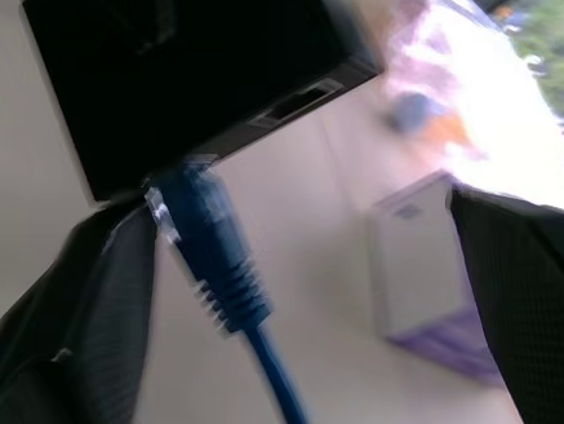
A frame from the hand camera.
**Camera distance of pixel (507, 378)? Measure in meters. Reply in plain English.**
Estimated at 0.084 m.

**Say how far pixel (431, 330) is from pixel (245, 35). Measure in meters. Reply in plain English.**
I'd say 0.238 m.

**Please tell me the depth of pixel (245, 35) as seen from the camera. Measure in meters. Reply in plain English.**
It's 0.087 m away.

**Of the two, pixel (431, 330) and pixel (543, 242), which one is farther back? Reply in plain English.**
My answer is pixel (431, 330).

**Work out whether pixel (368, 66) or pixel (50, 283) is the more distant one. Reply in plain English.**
It would be pixel (368, 66).

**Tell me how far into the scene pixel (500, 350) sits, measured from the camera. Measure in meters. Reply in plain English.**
It's about 0.086 m away.

